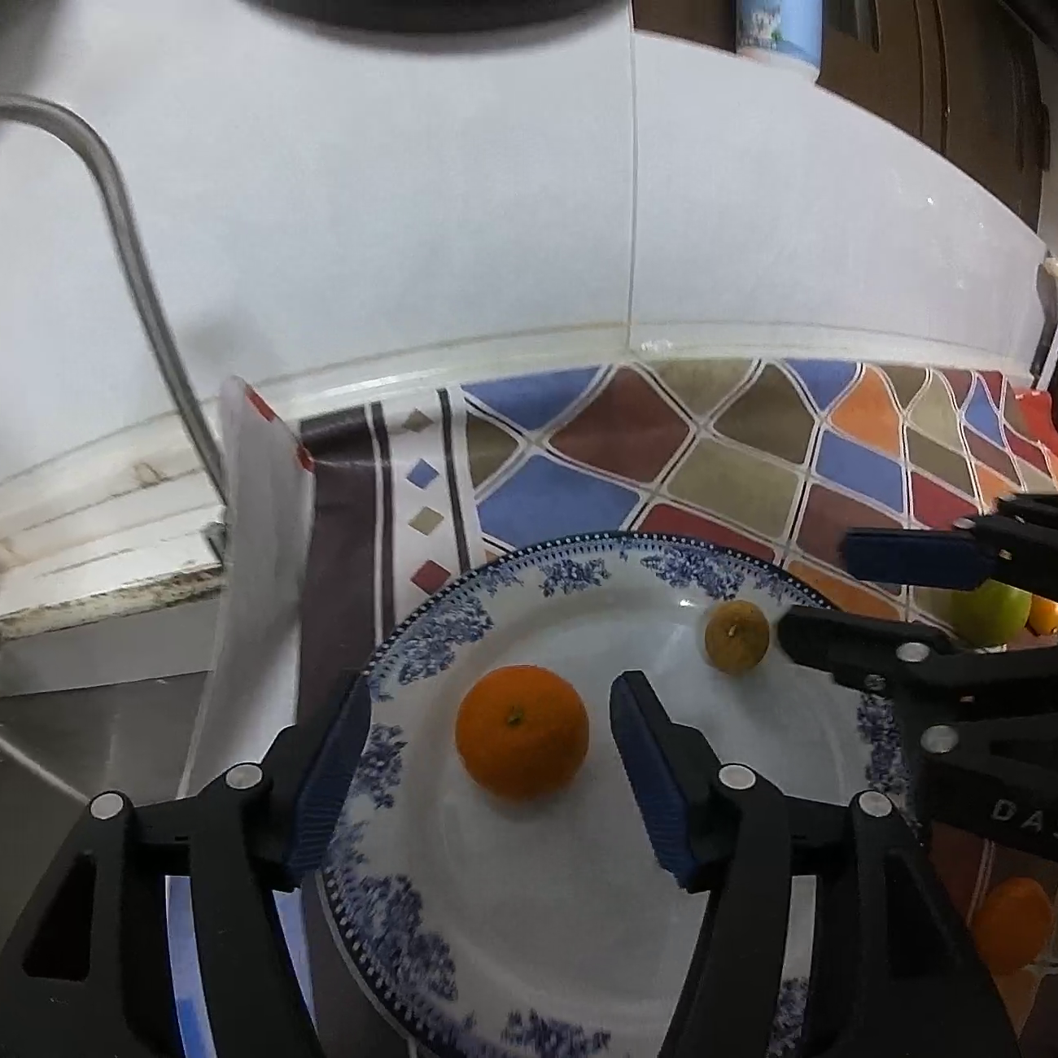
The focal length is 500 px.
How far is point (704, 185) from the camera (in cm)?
21.2
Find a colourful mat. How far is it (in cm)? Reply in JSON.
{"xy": [741, 481], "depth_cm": 25.9}
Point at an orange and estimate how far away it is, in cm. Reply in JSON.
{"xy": [522, 731], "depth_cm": 13.6}
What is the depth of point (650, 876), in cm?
12.8
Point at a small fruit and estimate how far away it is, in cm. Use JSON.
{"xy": [738, 637], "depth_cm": 16.3}
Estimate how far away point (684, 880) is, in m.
0.062
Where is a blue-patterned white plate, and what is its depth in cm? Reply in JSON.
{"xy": [578, 961], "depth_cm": 11.0}
